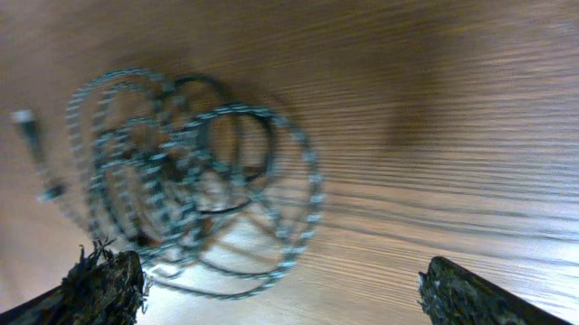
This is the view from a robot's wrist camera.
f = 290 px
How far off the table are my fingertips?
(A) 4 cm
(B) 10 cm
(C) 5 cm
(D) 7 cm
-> D
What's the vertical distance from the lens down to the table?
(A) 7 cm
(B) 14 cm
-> B
